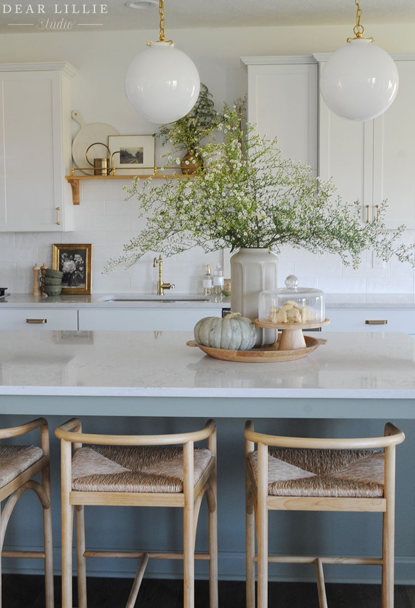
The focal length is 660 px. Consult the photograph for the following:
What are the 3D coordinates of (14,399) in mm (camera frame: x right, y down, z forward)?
(-602, 297, 2043)

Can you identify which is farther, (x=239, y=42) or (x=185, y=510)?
(x=239, y=42)

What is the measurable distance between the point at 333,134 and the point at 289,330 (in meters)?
2.43

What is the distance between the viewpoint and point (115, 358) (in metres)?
2.42

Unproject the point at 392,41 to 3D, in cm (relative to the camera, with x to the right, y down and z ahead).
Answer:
(131, -186, 466)

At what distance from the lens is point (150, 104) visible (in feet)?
7.71

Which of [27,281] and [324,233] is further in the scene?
[27,281]

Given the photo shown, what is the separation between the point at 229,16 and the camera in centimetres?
453

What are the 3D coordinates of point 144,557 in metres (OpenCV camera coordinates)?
(-0.23, 0.91, 2.36)

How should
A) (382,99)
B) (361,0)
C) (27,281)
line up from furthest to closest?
(27,281) > (361,0) > (382,99)

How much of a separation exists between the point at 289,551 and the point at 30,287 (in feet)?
10.5

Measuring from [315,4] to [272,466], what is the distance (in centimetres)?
337

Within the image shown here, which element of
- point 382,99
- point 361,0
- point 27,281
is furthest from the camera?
point 27,281

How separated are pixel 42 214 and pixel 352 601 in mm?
3293

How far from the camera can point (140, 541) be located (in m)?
2.58

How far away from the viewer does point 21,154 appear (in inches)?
182

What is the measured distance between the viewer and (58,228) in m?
4.66

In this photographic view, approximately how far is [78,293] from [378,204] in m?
2.28

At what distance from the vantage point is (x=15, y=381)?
81.4 inches

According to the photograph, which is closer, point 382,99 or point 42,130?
point 382,99

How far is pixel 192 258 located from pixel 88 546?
275cm

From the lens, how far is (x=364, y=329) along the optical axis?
14.1ft

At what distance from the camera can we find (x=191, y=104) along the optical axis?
7.96 ft
